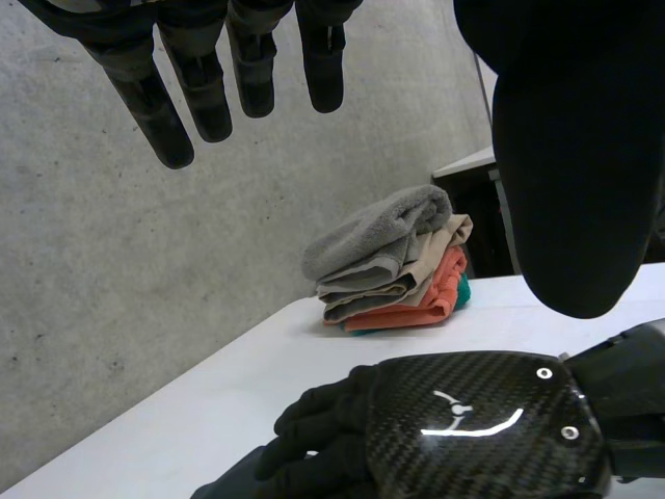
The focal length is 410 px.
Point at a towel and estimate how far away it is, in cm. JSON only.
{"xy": [391, 222], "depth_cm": 54.2}
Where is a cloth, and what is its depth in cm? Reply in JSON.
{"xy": [440, 300], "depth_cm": 57.6}
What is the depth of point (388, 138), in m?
1.473
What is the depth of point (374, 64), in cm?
146.6
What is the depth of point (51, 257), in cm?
60.2
